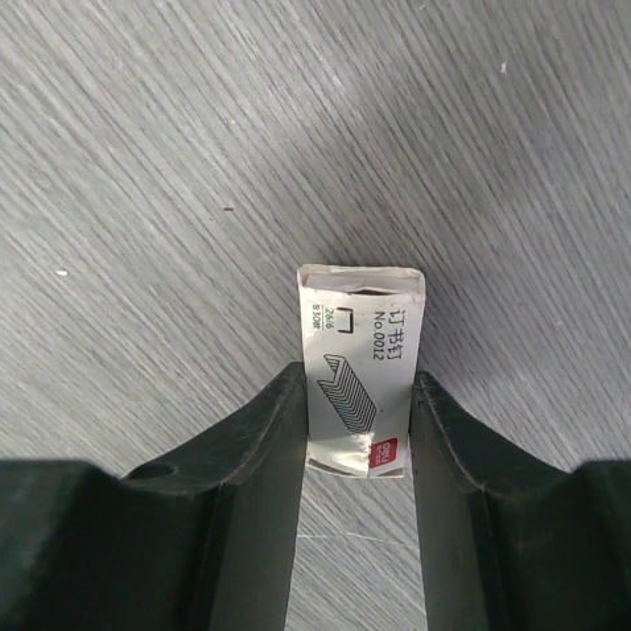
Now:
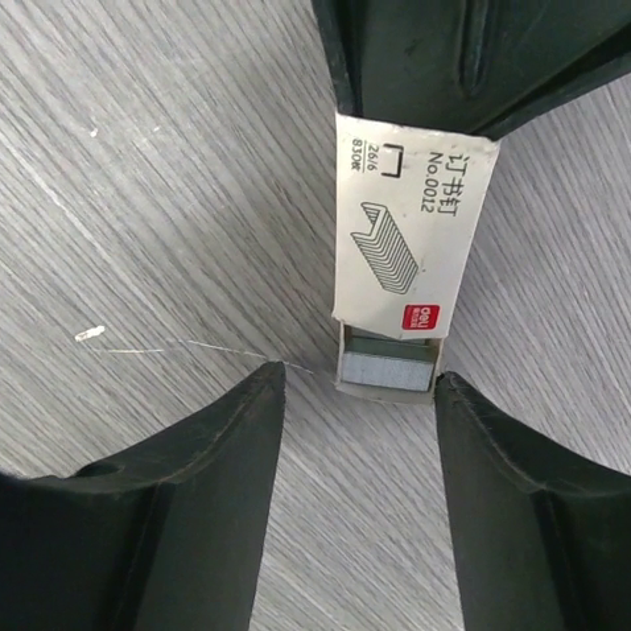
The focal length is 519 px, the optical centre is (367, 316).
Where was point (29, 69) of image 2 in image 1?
[250, 369]
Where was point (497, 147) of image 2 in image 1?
moved
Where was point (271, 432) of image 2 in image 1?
on the gripper
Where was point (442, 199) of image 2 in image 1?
moved
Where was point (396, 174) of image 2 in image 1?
moved
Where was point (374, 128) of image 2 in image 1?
moved
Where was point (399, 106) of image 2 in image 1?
moved
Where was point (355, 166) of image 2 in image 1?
moved
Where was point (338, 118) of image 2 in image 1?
moved
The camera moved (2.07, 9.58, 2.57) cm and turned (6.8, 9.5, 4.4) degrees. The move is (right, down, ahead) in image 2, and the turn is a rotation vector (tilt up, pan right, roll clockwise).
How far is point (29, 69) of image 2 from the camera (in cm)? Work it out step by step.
In image 1: (250, 369)
Lens distortion: small
With the camera's turn undone = (250, 369) rotated by (-6.8, -9.5, -4.4) degrees = (159, 450)
Parallax in y = 450 - 69 = 381 px
Pixels from centre = 450 - 316 = 134 px
Depth = (focal length · move down - pixels from centre · move ahead) / parallax = (519 · 9.58 - 134 · 2.57) / 381 = (4972.02 - 344.38) / 381 = 4627.64 / 381 = 12.1 cm
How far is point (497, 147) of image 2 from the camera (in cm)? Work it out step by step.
In image 1: it moved, so can't triangulate
Estimated depth ≈ 9.6 cm
